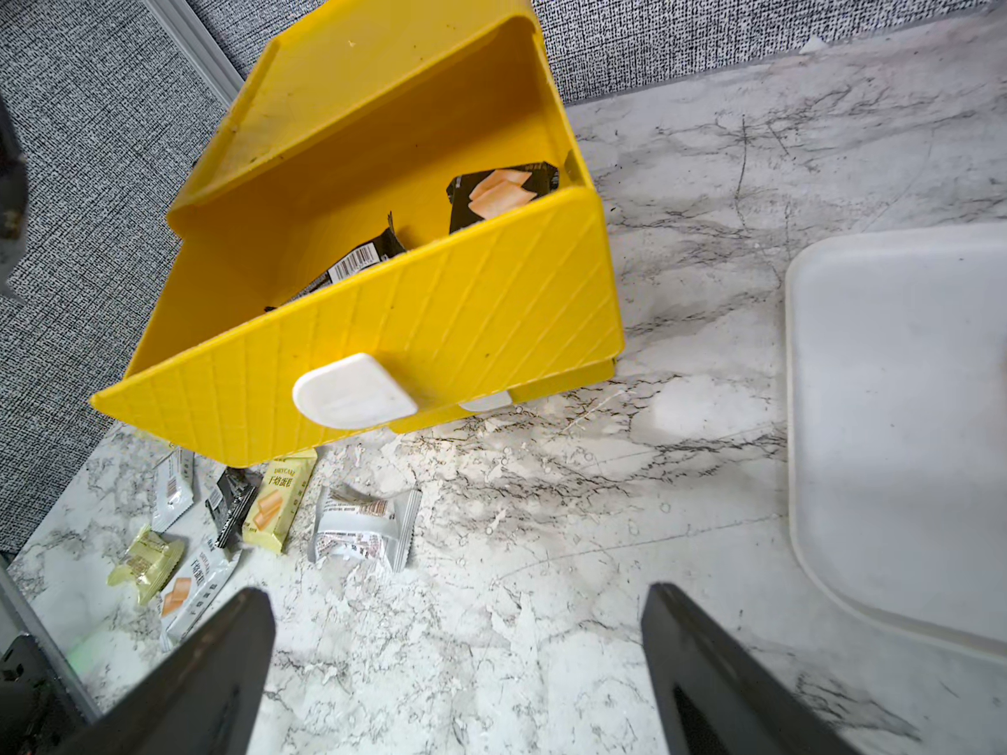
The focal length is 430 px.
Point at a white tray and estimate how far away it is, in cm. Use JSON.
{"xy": [937, 508], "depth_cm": 20.7}
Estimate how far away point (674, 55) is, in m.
0.49
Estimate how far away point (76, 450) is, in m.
0.65
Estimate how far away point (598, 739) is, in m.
0.22
